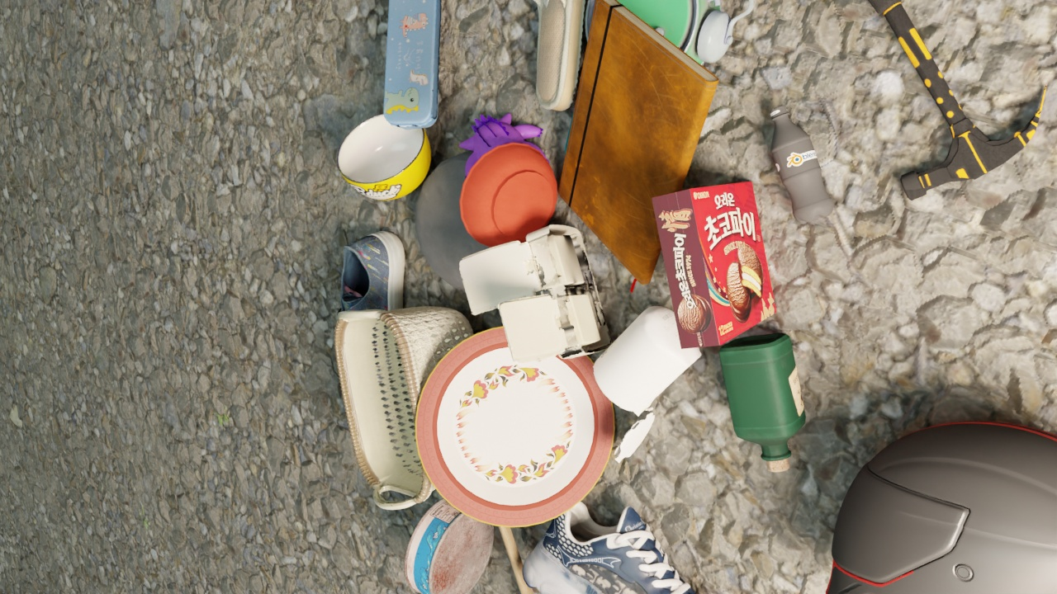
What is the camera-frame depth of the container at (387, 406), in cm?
95.7
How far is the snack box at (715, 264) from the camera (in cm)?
70.0
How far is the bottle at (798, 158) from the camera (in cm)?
70.1
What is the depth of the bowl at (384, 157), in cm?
96.4
